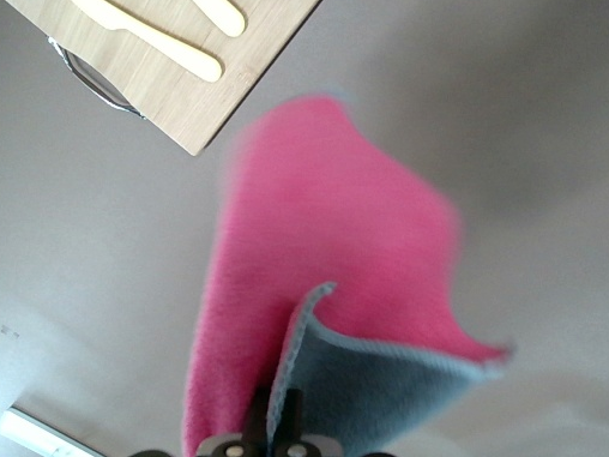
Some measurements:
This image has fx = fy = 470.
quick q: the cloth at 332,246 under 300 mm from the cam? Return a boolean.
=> true
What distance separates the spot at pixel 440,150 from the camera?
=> Estimated at 437 mm.
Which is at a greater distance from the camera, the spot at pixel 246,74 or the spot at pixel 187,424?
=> The spot at pixel 246,74 sits farther back.
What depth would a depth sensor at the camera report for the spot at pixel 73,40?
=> 447 mm or so.
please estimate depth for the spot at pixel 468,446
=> 648 mm.
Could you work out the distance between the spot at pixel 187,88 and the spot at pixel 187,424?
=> That's roughly 362 mm.
